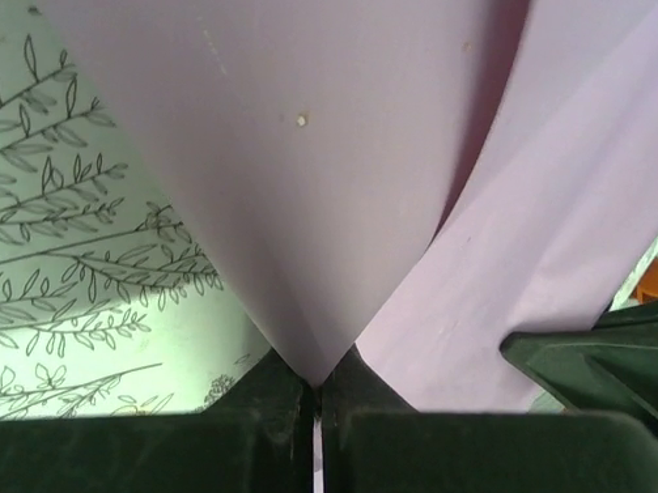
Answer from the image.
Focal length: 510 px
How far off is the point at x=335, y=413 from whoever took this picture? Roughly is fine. It's about 0.08 meters away.
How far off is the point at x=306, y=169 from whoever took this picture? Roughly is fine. It's about 0.13 meters away.
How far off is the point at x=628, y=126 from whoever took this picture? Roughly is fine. It's about 0.21 meters away.
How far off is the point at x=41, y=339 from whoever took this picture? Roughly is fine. It's about 0.12 meters away.
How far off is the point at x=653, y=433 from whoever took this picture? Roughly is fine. It's about 0.22 meters away.
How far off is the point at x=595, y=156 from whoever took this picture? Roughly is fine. It's about 0.21 meters away.
